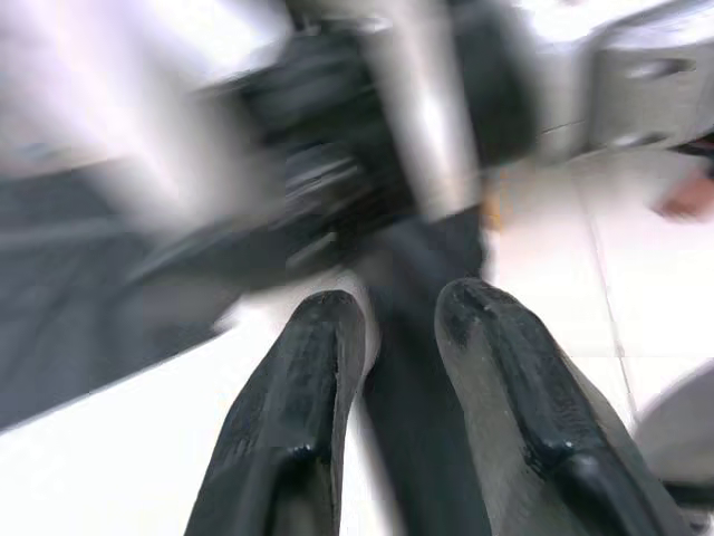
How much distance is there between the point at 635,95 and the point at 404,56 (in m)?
0.061

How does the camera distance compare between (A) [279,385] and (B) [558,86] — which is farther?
(B) [558,86]

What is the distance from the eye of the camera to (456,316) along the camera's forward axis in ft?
0.283

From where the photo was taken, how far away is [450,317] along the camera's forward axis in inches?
3.55

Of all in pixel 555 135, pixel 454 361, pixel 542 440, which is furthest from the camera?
pixel 555 135

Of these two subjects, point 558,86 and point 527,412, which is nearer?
point 527,412

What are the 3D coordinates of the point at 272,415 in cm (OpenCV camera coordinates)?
(-1.2, 2.0, 6.0)

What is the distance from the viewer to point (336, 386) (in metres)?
0.065

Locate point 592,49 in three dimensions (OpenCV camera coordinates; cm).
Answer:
(5.7, -5.4, 11.1)

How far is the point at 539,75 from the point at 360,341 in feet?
0.281

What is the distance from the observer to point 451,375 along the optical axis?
9.7 cm

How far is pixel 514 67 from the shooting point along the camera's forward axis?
11.9cm

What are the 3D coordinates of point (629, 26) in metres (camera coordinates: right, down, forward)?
(0.063, -0.057, 0.107)

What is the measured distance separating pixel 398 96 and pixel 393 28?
0.014 m

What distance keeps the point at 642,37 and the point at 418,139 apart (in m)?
0.058

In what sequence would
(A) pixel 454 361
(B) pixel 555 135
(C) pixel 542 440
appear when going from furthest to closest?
(B) pixel 555 135 > (A) pixel 454 361 > (C) pixel 542 440

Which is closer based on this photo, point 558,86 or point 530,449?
point 530,449

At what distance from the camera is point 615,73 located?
11.1 cm

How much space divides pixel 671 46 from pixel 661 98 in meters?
0.012

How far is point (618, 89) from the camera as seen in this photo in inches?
4.47

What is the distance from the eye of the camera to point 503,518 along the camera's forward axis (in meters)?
0.067

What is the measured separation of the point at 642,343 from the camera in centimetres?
85.9
